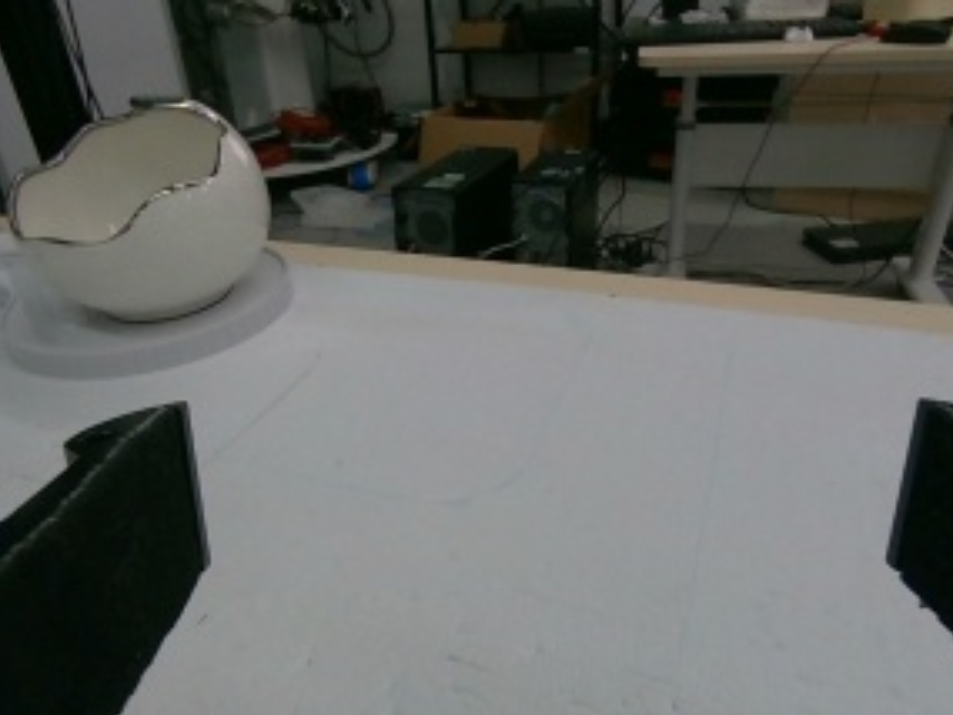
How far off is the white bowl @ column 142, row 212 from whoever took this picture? 35 cm
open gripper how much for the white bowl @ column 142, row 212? 12 cm
